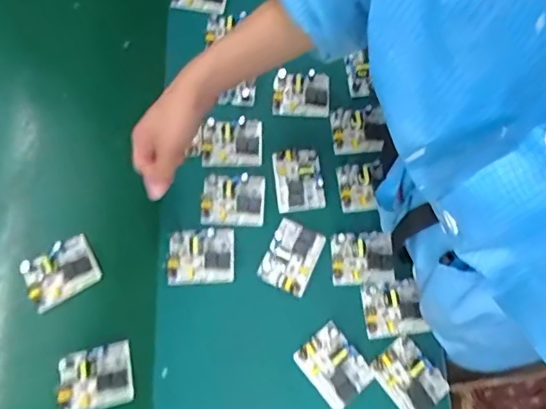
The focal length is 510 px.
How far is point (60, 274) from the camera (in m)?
0.64
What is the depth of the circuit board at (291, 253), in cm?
65.0
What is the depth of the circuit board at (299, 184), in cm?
69.1
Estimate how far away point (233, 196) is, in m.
0.66
